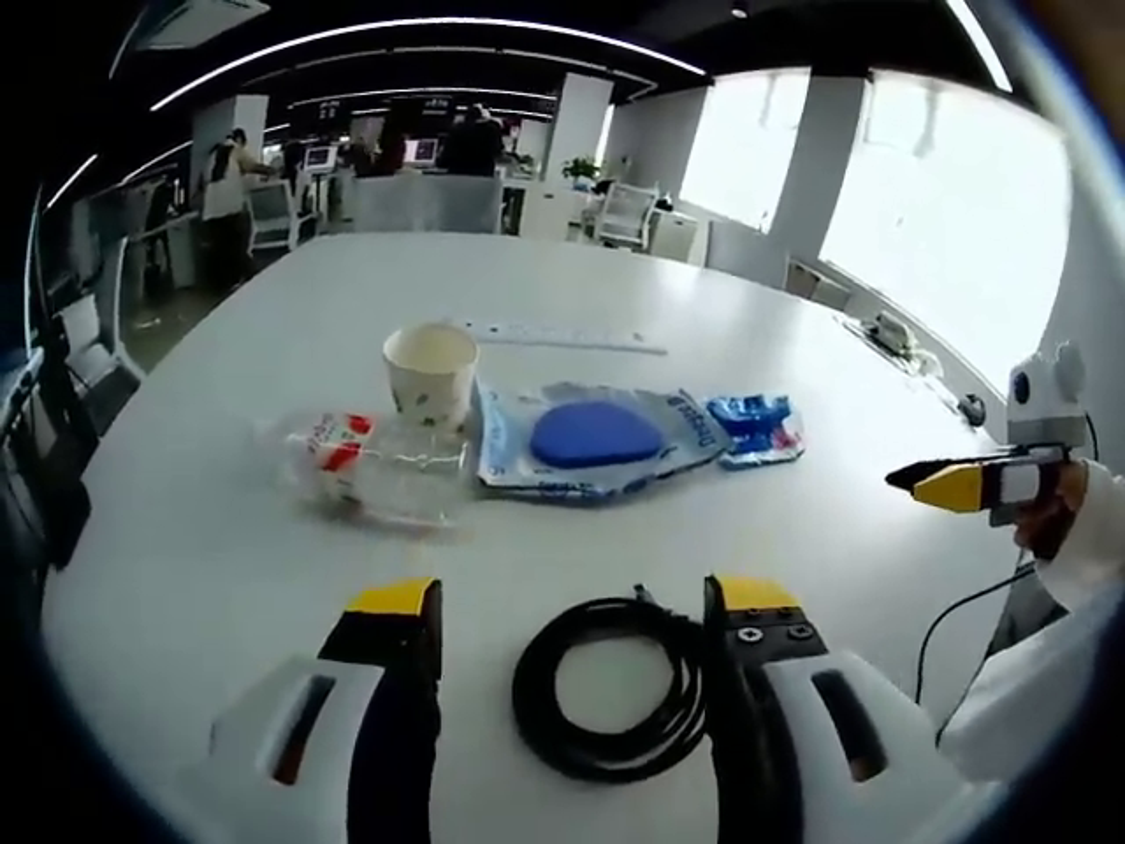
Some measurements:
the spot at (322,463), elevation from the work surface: 0.047m.
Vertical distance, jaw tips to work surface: 0.093m.
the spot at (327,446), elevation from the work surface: 0.054m.
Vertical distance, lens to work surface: 0.208m.
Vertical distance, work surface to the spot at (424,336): 0.074m.
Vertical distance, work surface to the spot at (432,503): 0.025m.
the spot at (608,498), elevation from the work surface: 0.000m.
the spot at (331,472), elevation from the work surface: 0.044m.
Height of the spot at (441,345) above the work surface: 0.069m.
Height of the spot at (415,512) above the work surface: 0.019m.
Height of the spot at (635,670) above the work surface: 0.000m.
